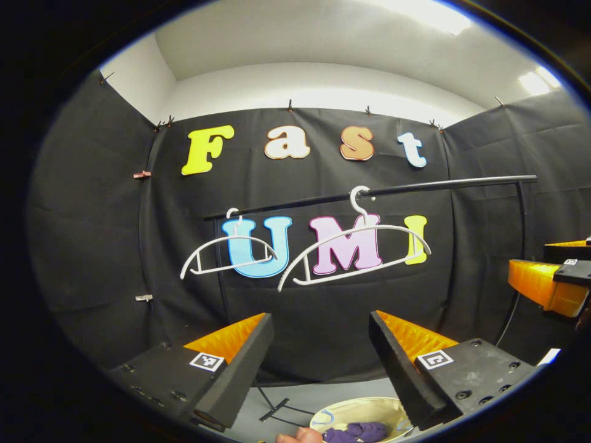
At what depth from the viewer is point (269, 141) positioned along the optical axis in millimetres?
952

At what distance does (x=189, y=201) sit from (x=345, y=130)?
953 millimetres

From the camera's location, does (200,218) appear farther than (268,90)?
No

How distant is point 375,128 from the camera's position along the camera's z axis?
1.004m

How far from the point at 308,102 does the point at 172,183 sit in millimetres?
1077

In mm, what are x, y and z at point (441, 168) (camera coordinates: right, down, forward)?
(964, -408, 1005)

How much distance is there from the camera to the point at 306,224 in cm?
91.7

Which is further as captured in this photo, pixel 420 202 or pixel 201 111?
pixel 201 111

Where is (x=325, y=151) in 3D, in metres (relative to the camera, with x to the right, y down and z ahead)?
(0.150, -0.418, 0.967)

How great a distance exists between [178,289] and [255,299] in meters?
0.437

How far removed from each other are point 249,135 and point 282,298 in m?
0.947

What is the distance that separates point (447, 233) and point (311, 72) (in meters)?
1.837

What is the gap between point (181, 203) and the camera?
2.909ft

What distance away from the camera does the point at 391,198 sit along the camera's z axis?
3.053 ft

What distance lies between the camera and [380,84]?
128.8 cm

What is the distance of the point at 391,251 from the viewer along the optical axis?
900mm

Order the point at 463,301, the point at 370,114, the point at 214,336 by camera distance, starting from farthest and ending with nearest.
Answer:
the point at 370,114 > the point at 463,301 > the point at 214,336

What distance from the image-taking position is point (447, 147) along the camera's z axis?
39.90 inches

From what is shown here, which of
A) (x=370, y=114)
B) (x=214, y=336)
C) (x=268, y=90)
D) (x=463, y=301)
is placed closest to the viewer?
(x=214, y=336)

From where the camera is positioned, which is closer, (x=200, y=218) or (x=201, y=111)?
(x=200, y=218)

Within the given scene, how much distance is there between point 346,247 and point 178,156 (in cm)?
104.2

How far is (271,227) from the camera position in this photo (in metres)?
0.900

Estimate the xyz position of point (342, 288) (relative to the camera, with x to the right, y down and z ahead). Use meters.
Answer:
(0.212, 0.353, 0.845)
